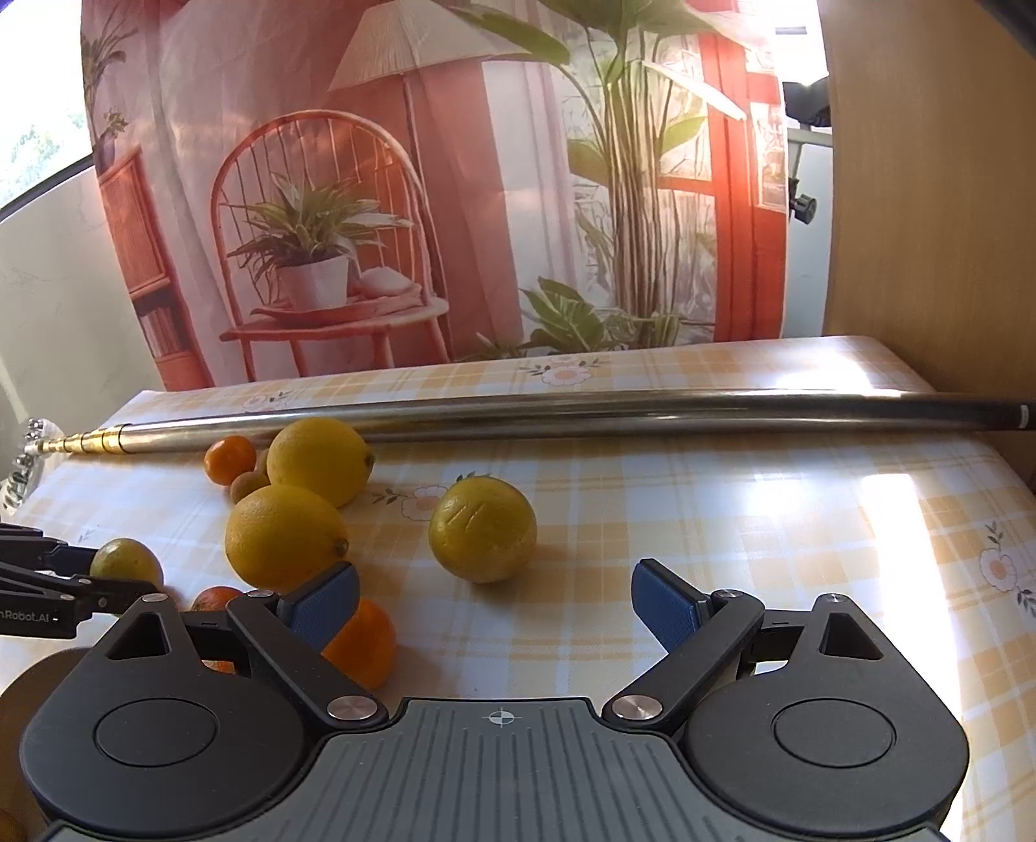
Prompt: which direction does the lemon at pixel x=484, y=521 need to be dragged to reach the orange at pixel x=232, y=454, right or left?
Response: Left.

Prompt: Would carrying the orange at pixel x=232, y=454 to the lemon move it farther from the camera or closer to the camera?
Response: Closer.

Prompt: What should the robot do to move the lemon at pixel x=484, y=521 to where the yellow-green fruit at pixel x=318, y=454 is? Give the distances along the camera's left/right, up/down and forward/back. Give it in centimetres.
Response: 9.3 centimeters to the left, 2.7 centimeters up, 5.7 centimeters forward.

